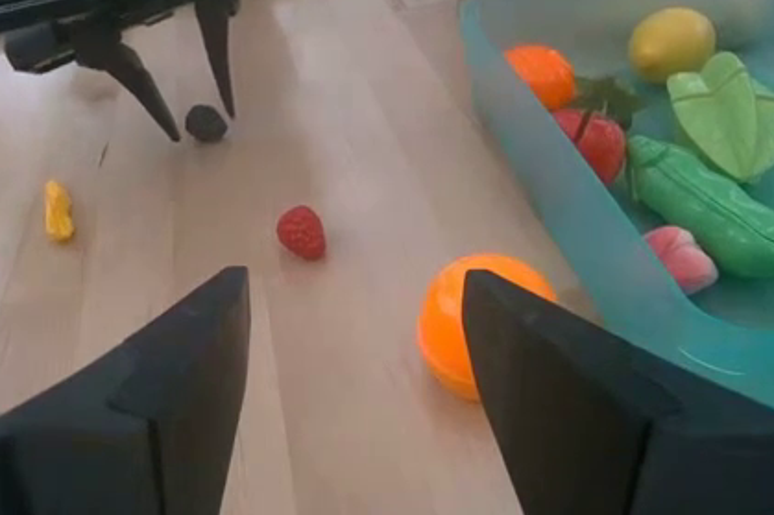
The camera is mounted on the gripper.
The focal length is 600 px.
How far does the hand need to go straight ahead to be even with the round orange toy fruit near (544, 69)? ~24.6cm
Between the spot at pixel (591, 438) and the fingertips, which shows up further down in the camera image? The spot at pixel (591, 438)
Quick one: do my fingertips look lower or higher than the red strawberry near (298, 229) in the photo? Lower
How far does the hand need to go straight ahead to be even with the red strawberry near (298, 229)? ~18.3cm
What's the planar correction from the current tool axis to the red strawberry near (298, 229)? 1.6cm left, 6.6cm down
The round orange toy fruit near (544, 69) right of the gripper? Yep
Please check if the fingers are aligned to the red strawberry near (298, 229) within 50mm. Nope
